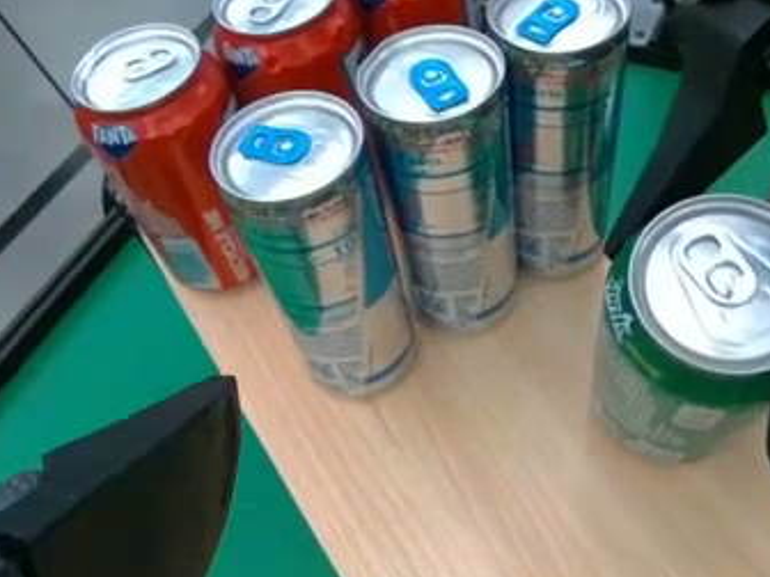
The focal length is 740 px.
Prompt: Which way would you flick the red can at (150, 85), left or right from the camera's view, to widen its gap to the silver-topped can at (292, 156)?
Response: left

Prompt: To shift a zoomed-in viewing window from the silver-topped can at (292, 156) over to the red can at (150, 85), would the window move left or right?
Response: left

